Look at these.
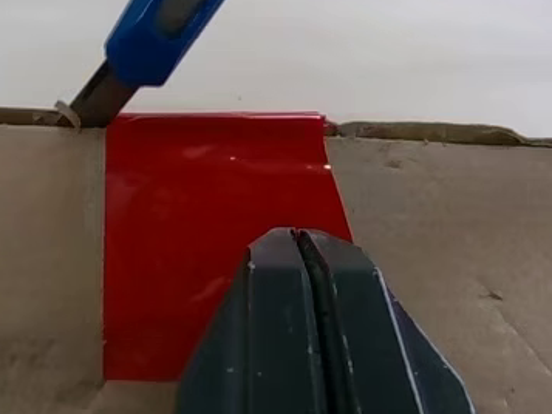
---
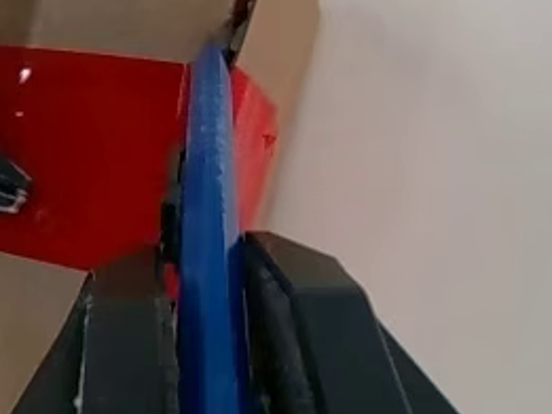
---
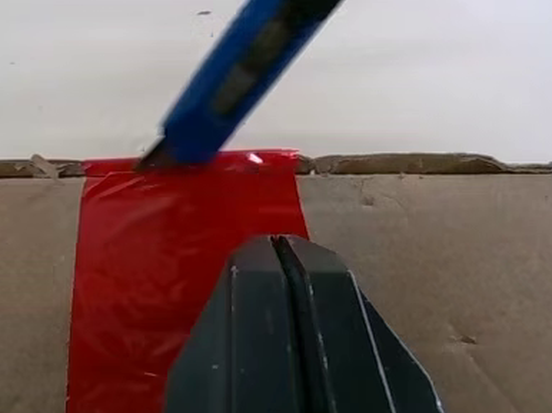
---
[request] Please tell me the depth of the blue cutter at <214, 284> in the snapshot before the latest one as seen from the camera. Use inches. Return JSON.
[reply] {"value_in": 3}
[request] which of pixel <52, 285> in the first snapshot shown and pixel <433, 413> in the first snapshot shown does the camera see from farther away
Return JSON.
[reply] {"value": "pixel <52, 285> in the first snapshot shown"}
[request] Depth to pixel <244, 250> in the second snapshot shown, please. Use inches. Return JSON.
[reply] {"value_in": 4}
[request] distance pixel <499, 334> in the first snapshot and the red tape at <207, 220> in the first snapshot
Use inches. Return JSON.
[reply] {"value_in": 2}
